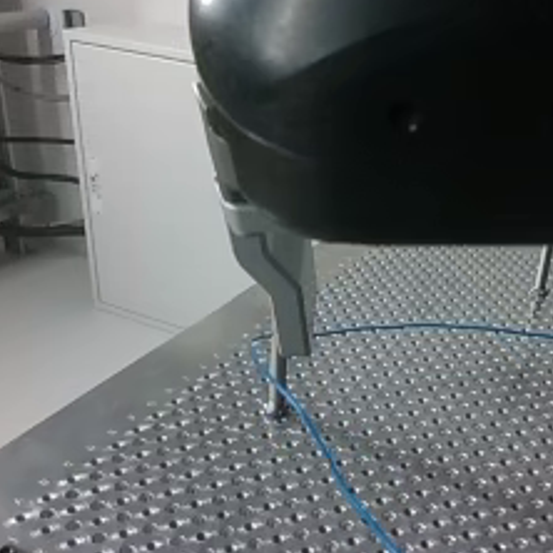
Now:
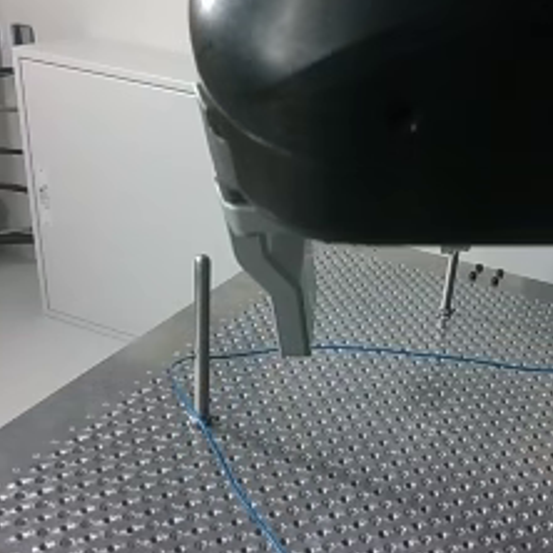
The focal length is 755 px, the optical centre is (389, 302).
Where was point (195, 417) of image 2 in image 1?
[270, 405]
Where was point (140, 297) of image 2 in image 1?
[192, 289]
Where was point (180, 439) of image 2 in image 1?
[254, 431]
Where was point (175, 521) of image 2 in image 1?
[253, 527]
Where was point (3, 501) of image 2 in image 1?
[53, 501]
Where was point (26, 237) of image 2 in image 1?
[77, 230]
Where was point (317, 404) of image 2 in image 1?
[406, 393]
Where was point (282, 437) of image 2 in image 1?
[370, 429]
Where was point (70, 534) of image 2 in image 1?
[131, 541]
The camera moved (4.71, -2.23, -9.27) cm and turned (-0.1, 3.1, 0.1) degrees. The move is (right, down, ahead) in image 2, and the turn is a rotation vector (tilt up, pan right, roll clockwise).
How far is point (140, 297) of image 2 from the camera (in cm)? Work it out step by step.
In image 1: (192, 289)
Lens distortion: small
Without the rotation = (192, 289) rotated by (0.1, -3.1, -0.1) degrees = (148, 288)
Shift in y = 288 - 297 = -9 px, too small to triangulate
Depth: about 191.6 cm
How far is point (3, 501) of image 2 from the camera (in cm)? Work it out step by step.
In image 1: (53, 501)
Lens distortion: small
Without the rotation = (53, 501) rotated by (0.1, -3.1, -0.1) degrees = (3, 505)
Shift in y = 505 - 501 = 4 px, too small to triangulate
Depth: about 54.8 cm
